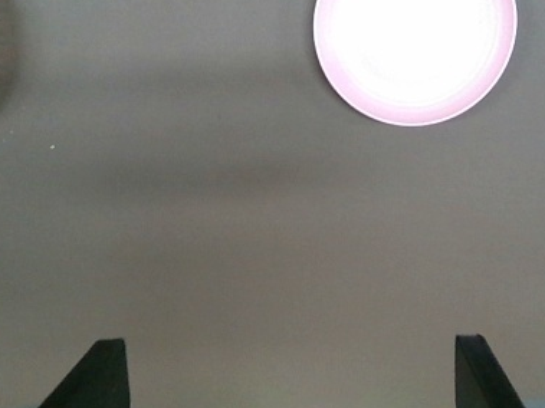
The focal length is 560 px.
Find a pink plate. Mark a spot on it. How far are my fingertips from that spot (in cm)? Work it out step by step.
Where the fingertips would meet: at (291, 345), depth ~ 16.4 cm
Pink plate: at (416, 7), depth ~ 55.4 cm
Forward = object depth - fingertip depth = 55.4 - 16.4 = 39.0 cm
Right of the fingertips ~ 9.8 cm
Down from the fingertips ~ -19.5 cm
Total distance = sqrt(forward**2 + right**2 + down**2) = sqrt(39.0**2 + 9.8**2 + (-19.5)**2) = 44.7 cm
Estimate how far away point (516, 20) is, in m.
0.56
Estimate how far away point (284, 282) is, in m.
0.64
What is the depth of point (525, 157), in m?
0.59
